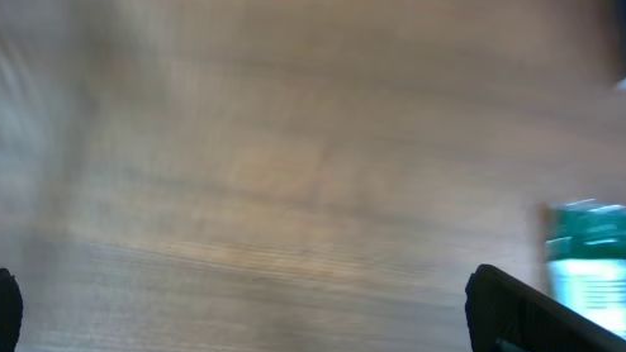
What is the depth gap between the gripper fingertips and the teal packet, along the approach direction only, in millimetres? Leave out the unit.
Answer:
184
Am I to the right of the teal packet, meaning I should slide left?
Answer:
no
